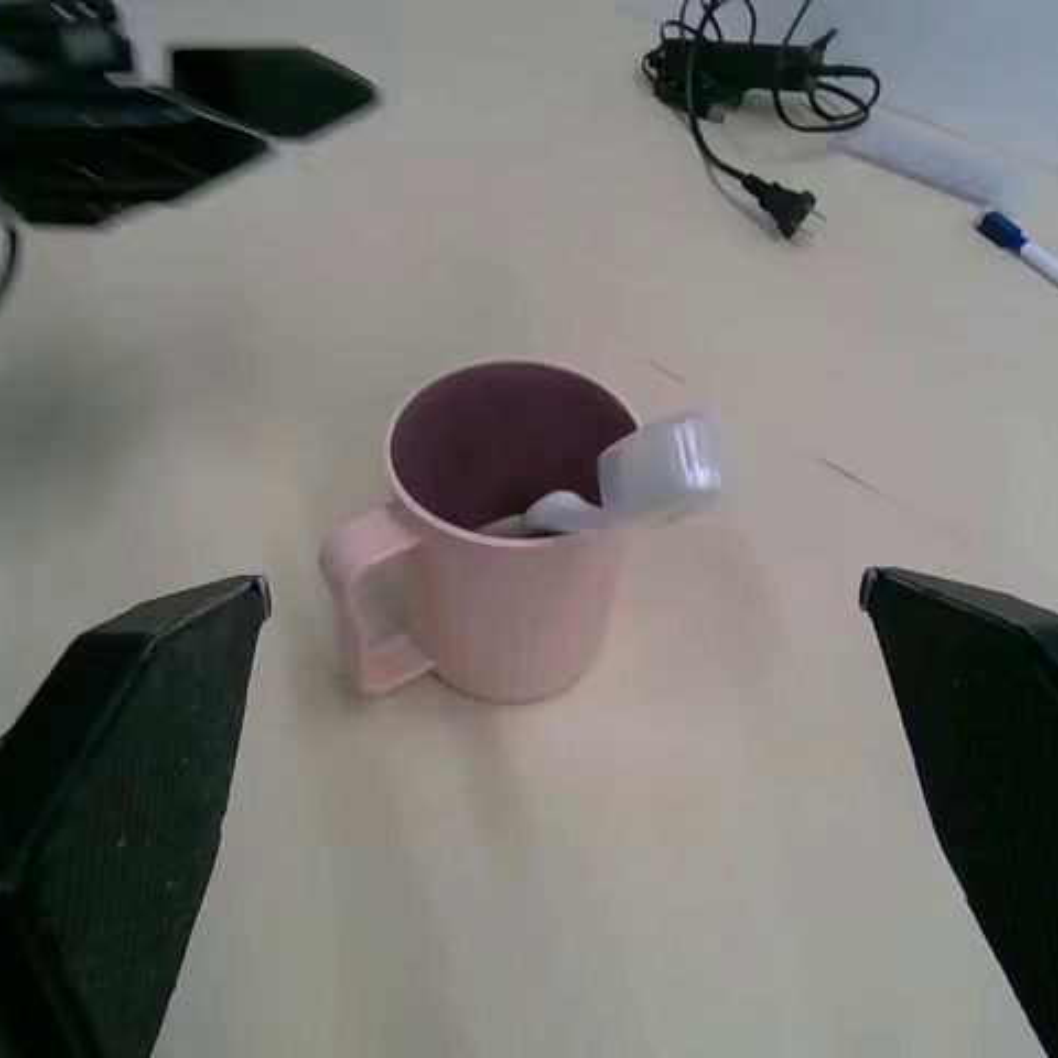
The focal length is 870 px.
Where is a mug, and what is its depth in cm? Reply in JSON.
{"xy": [508, 616], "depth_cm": 27.5}
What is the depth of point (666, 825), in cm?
28.6
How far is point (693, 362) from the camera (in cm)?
44.6
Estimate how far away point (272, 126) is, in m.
0.261
